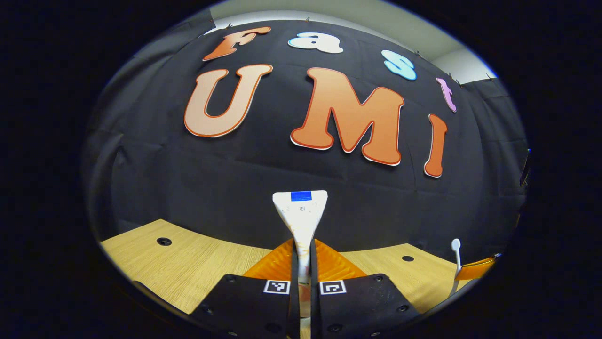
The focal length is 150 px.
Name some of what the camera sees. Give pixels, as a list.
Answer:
- toothbrush [456,256]

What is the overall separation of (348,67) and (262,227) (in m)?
0.797

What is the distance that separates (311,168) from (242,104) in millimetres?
335

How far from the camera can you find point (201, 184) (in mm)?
433

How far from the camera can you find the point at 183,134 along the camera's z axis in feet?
1.368

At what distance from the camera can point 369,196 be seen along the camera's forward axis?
481 mm

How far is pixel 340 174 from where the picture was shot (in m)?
0.478

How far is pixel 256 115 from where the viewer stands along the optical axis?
0.437 meters

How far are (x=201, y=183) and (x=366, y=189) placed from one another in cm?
56.8

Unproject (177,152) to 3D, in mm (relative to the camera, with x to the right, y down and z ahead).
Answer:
(-460, -87, 417)

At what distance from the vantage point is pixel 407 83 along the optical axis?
50.2 cm

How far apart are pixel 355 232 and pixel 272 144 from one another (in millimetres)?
450

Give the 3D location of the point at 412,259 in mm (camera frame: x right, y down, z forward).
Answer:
(484, 427, 407)

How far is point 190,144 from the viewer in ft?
1.381

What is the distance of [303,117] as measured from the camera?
0.447 metres
